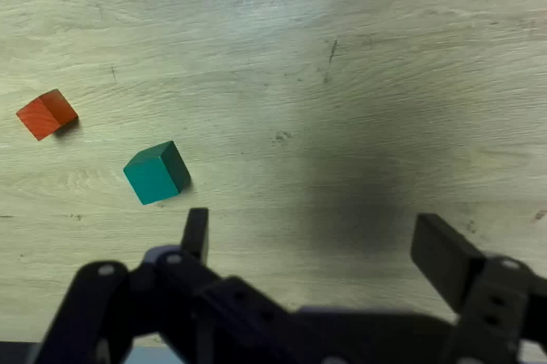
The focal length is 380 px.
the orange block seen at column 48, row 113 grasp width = 5 cm.
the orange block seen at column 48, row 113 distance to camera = 42 cm.
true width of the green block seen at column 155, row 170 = 7 cm.
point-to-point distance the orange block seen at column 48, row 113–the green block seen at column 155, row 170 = 13 cm.
